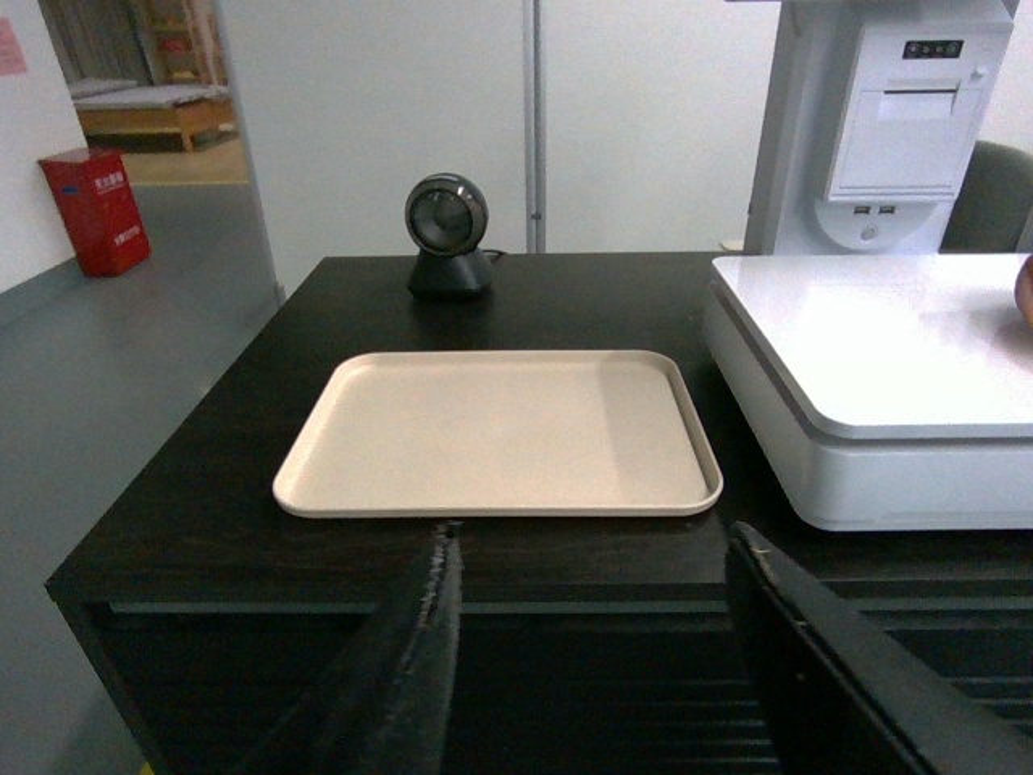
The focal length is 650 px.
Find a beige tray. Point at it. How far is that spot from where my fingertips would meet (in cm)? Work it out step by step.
Where the fingertips would meet: at (588, 548), depth ≈ 10.0 cm
Beige tray: at (551, 431), depth ≈ 50.7 cm
Ahead = object depth - fingertip depth = 50.7 - 10.0 = 40.7 cm
Right of the fingertips ≈ 0.6 cm
Down from the fingertips ≈ 0.1 cm
Straight-line distance = √(ahead² + right² + down²) = √(40.7² + 0.6² + 0.1²) = 40.7 cm
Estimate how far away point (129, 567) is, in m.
0.392
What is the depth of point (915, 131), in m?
0.575
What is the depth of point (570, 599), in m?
0.378
